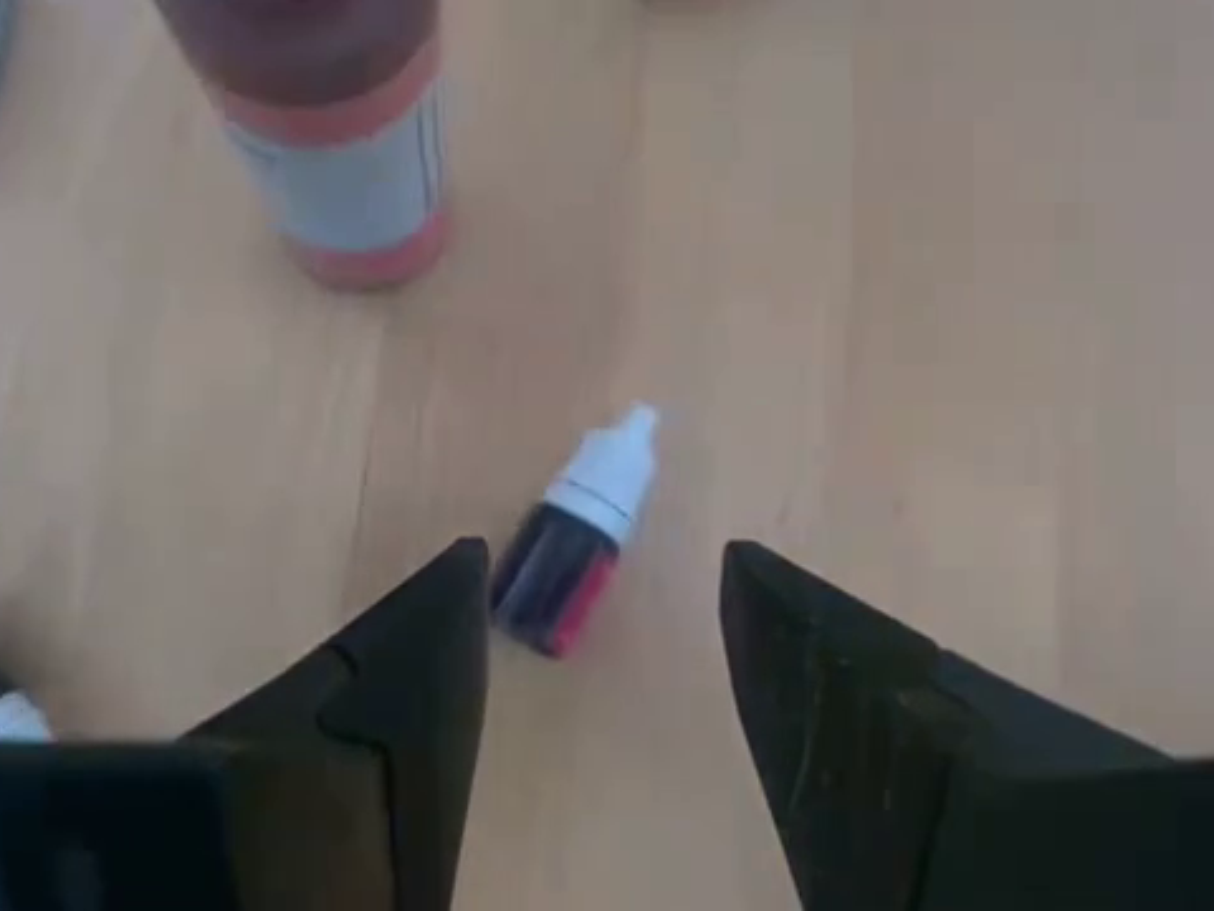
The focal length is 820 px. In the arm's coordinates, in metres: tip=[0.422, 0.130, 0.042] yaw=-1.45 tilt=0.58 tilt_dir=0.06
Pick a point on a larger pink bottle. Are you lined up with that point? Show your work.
Larger pink bottle: pixel (340, 153)
Where the gripper would land: (578, 603)
Gap right in the picture ≈ -0.037 m
Gap up in the picture ≈ 0.058 m
Picture right, in the arm's axes = (cos(yaw), sin(yaw)) = (cos(-1.45), sin(-1.45)) = (0.121, -0.993)
Picture up, in the arm's axes = (-sin(yaw), cos(yaw)) = (0.993, 0.121)
Move = gap right × picture right + gap up × picture up = -0.037 × (0.121, -0.993) + 0.058 × (0.993, 0.121) = (0.053, 0.044) m
Goal = tip + move = (0.422, 0.130) + (0.053, 0.044) = (0.475, 0.174) m
Distance to move = √(0.053² + 0.044²) = 0.069 m
Lined up (within 0.02 m)? 0.069 ≥ 0.02, so no
